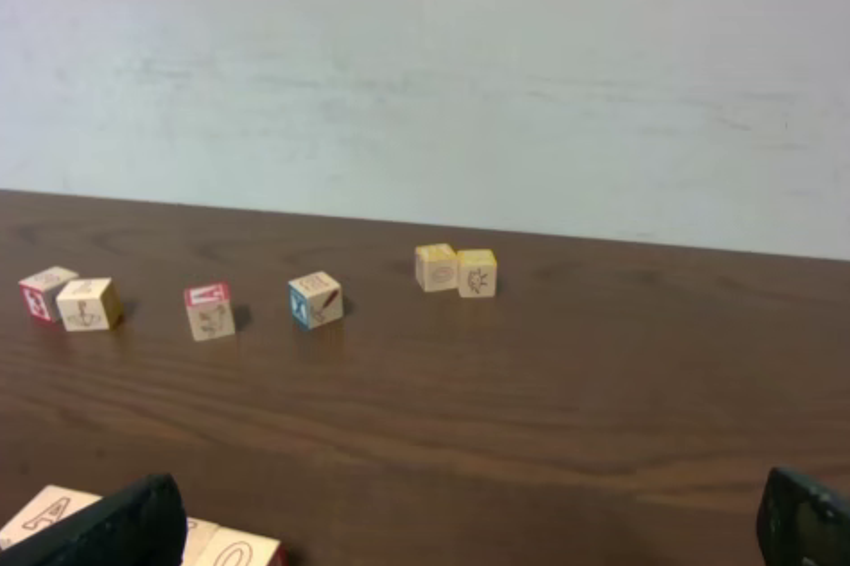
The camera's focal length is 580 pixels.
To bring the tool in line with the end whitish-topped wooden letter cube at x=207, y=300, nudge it left.
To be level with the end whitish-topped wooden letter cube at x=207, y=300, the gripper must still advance 306 mm.
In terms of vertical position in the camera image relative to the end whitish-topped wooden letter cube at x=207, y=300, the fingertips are further down.
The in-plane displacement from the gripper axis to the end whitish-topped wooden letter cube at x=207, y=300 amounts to 182 mm to the left and 96 mm down.
